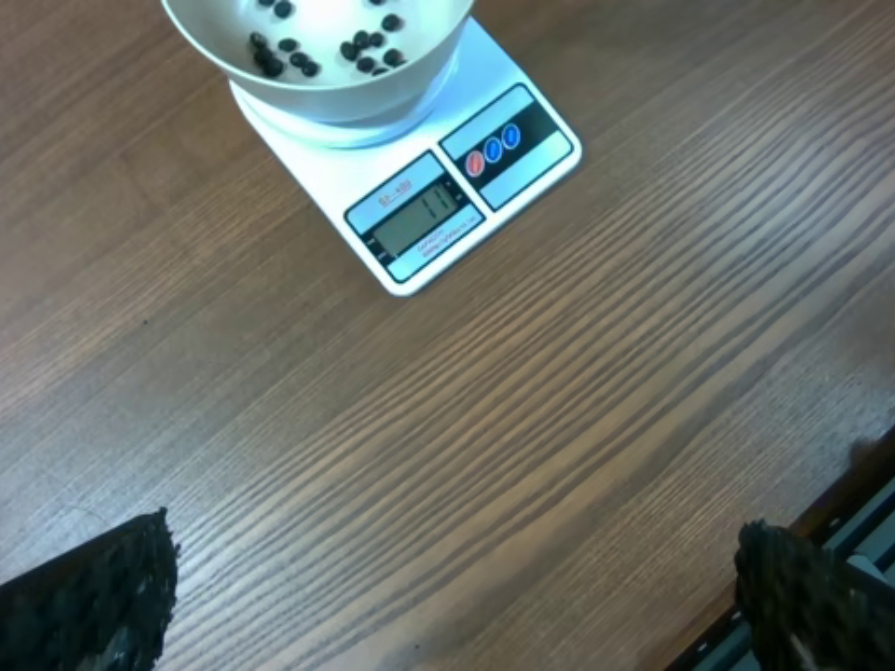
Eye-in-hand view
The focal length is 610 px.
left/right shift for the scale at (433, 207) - 2.2 centimetres to the left
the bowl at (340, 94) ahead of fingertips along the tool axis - 23.8 centimetres
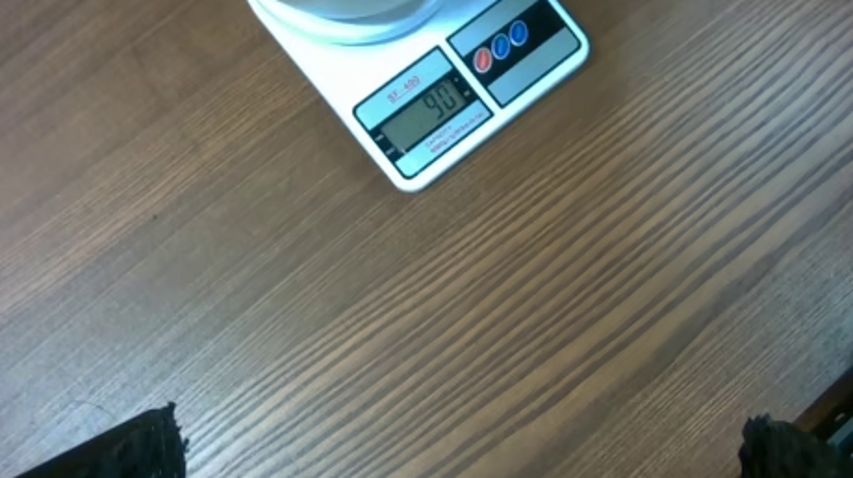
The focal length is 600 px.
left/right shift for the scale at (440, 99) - 2.2 centimetres to the left
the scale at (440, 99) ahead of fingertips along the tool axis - 29.2 centimetres
